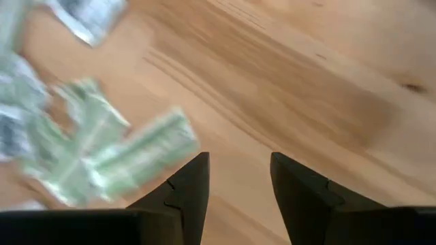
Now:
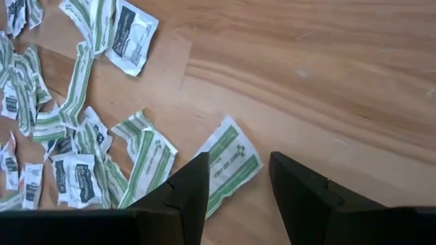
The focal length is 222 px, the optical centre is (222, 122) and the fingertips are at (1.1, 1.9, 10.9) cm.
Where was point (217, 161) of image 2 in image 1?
[165, 138]
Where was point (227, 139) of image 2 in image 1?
[174, 123]
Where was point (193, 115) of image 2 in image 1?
[145, 95]
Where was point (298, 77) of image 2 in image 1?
[231, 89]
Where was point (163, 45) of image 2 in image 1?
[128, 25]
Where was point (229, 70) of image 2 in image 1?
[184, 69]
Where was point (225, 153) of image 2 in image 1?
[172, 133]
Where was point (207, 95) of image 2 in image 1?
[161, 83]
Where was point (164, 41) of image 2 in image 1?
[129, 21]
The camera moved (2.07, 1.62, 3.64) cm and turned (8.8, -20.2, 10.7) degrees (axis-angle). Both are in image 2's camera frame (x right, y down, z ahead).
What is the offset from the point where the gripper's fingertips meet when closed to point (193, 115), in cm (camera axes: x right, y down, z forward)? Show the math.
Match in image 1: (145, 95)
Lens distortion: small
Without the rotation = (145, 95) rotated by (-8.8, 20.2, -10.7) degrees = (226, 137)
Disparity in x = 226 - 193 = 33 px
Pixels from centre = 226 - 222 = 4 px
Depth = (focal length * move right - pixels from centre * move ahead) / disparity = (222 * 2.07 - 4 * 3.64) / 33 = (459.54 - 14.56) / 33 = 444.98 / 33 = 13.5 cm
Right of the camera = (x - centre x) * depth / focal length = (193 - 222) * 13.5 / 222 = -1.8 cm
Down from the camera = (y - centre y) * depth / focal length = (115 - 122) * 13.5 / 222 = -0.4 cm
Offset = (right, down, depth) - fingertips = (-1.8, -0.4, 13.5) - (1.1, 1.9, 10.9) = (-2.9, -2.3, 2.6) cm
Would the fingertips close on that exact spot? no
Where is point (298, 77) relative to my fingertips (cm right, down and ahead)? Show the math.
Match in image 1: (231, 89)
Lens distortion: small
Without the rotation = (231, 89) rotated by (-8.8, 20.2, -10.7) degrees = (309, 113)
Disparity in y = 113 - 77 = 36 px
Pixels from centre = 113 - 122 = -9 px
Depth = (focal length * move down - pixels from centre * move ahead) / disparity = (222 * 1.62 - (-9) * 3.64) / 36 = (359.64 - (-32.76)) / 36 = 392.4 / 36 = 10.9 cm
Right of the camera = (x - centre x) * depth / focal length = (298 - 222) * 10.9 / 222 = 3.7 cm
Down from the camera = (y - centre y) * depth / focal length = (77 - 122) * 10.9 / 222 = -2.2 cm
Offset = (right, down, depth) - fingertips = (3.7, -2.2, 10.9) - (1.1, 1.9, 10.9) = (2.6, -4.1, 0.0) cm
Would the fingertips close on that exact spot? no
